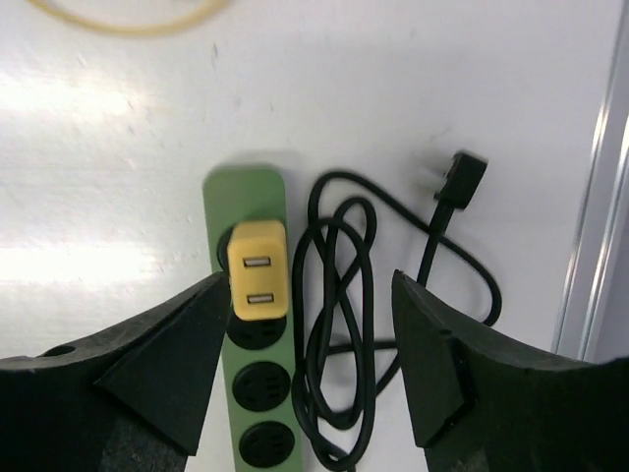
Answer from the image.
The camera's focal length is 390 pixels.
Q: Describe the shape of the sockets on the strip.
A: The sockets are round.
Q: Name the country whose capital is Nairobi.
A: Kenya
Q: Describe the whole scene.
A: A green power strip with dark sockets lies on a pale, shiny surface, with a yellow plug-like piece on it. A black cord is looped beside the strip, and two dark gripper fingers reach in from the bottom of the view. Part of a yellowish cord or tube shows at the top left.
Q: Does the green power strip at (x=247, y=202) lie beyond 0.4 meters of the camera?
A: no
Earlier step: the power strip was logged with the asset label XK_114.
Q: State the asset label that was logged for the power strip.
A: The power strip was logged with the label XK_114.
Q: What's the as-the-crow-flies distance from the yellow plug at (x=257, y=281) to the point at (x=546, y=203)? In metres, please.
A: 0.227 meters or so.
Q: Can you measure the point at (x=296, y=50) to the green power strip at (x=247, y=202)? In metres, please.
A: It comes to 0.095 meters.
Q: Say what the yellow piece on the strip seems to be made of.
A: It seems to be made of plastic.
Q: distance camera the yellow plug at (x=257, y=281)
In metres, please.
A: It's 0.178 meters away.
